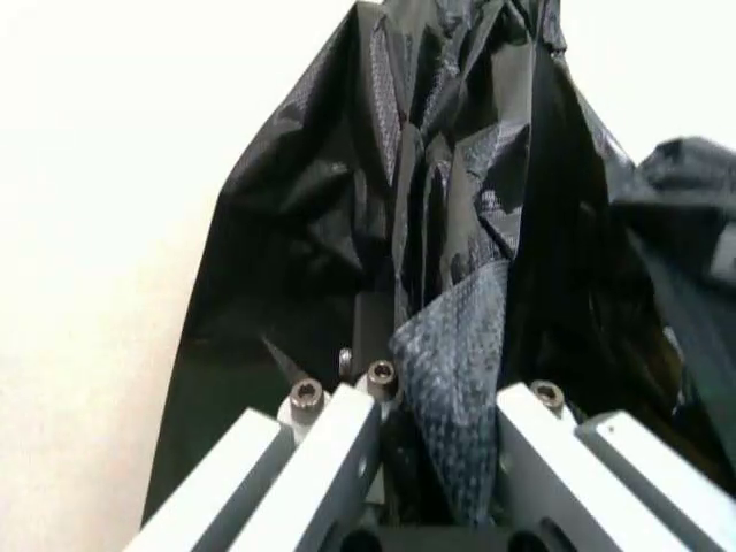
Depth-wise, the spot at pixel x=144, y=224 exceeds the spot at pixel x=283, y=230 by 57 millimeters.
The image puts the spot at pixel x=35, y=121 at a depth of 198 millimeters.
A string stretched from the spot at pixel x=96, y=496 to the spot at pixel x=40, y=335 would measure 80 millimeters.
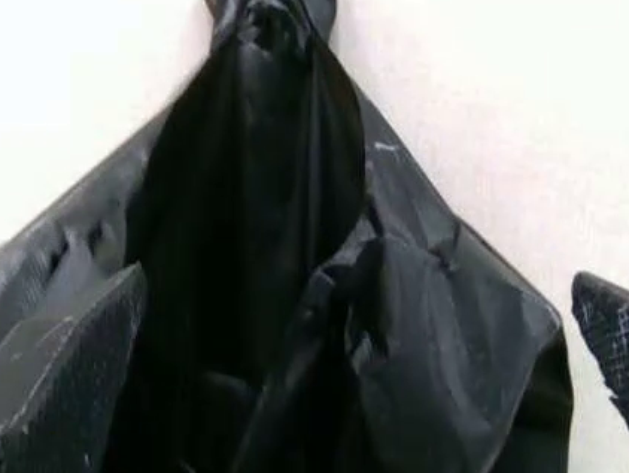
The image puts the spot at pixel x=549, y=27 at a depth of 218 millimeters.
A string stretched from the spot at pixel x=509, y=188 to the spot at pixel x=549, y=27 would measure 55 millimeters.
